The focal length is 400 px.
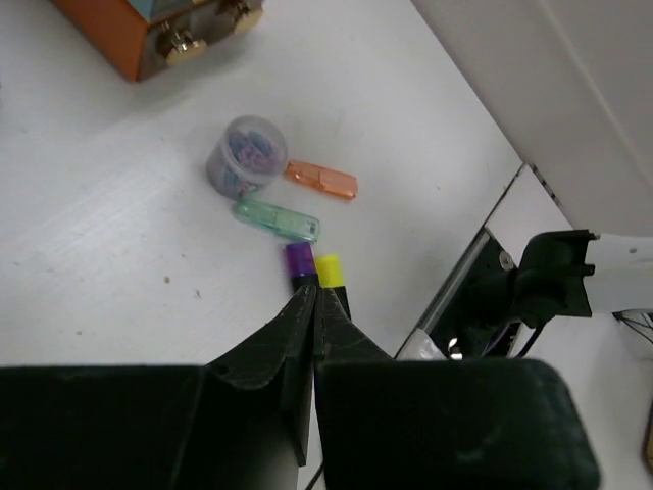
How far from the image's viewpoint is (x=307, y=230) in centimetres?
39.0

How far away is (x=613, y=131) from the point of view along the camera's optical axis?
0.582 metres

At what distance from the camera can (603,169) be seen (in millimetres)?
620

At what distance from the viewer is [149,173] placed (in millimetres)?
337

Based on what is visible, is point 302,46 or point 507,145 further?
point 507,145

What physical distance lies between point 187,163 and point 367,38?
1.093 feet

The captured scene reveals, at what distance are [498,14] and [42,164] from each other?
0.612 meters

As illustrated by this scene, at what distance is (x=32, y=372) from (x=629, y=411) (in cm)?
84.0

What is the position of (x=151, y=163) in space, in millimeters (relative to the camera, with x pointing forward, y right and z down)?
(340, -152, -74)

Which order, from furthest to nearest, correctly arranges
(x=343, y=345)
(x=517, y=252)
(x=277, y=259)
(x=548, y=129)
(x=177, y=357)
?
(x=548, y=129), (x=517, y=252), (x=277, y=259), (x=177, y=357), (x=343, y=345)

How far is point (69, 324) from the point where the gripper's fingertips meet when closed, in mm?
223

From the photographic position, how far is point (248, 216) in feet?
1.205

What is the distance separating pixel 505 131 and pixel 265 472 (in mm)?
718

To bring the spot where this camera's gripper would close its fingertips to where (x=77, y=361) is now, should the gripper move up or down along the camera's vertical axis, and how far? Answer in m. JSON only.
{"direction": "down", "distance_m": 0.061}

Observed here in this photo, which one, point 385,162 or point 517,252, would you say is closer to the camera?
point 385,162

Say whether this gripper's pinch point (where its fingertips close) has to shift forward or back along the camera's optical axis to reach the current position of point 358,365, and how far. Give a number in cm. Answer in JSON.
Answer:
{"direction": "back", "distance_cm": 11.6}

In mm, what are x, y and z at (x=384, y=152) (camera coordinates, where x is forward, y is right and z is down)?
(497, 68, -122)

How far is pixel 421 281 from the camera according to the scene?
1.550ft

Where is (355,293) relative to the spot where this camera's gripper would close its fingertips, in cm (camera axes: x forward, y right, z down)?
(26.7, 3.3, 2.8)

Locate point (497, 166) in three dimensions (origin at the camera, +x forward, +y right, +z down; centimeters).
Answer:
(62.8, 26.6, -13.2)

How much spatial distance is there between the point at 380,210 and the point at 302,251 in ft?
0.430

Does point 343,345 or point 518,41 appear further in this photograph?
point 518,41

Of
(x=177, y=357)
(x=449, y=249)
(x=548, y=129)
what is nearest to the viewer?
(x=177, y=357)

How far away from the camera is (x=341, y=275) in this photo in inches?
15.54

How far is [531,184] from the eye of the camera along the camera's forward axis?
0.661 metres

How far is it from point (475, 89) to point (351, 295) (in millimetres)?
453

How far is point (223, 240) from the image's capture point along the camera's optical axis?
14.03 inches
